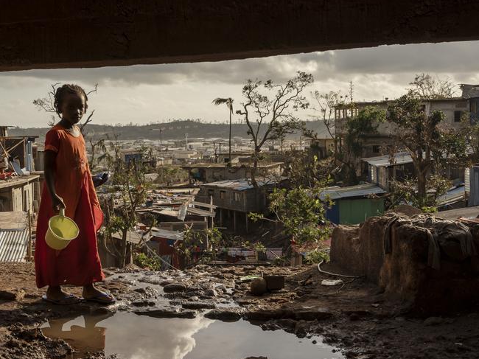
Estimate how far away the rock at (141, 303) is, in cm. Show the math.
Endpoints: (130, 303), (155, 303)
True size ≈ 20.4 cm
Apparent size = 155 - 130 = 25 px
Focal length ≈ 590 px
Distance from the camera = focal length × true size / apparent size = 590 × 20.4 / 25 = 481.4 cm
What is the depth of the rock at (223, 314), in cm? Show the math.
Endpoints: (204, 315), (242, 315)
True size ≈ 28.6 cm
Apparent size = 242 - 204 = 38 px
Distance from the camera = focal length × true size / apparent size = 590 × 28.6 / 38 = 444.1 cm
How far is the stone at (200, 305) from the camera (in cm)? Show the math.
Endpoints: (181, 305), (215, 305)
True size ≈ 26.7 cm
Apparent size = 215 - 181 = 34 px
Distance from the camera = focal length × true size / apparent size = 590 × 26.7 / 34 = 463.3 cm
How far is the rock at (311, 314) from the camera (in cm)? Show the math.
Endpoints: (295, 314), (332, 315)
True size ≈ 26.6 cm
Apparent size = √((332 - 295)² + (315 - 314)²) = 37 px
Distance from the camera = focal length × true size / apparent size = 590 × 26.6 / 37 = 424.2 cm
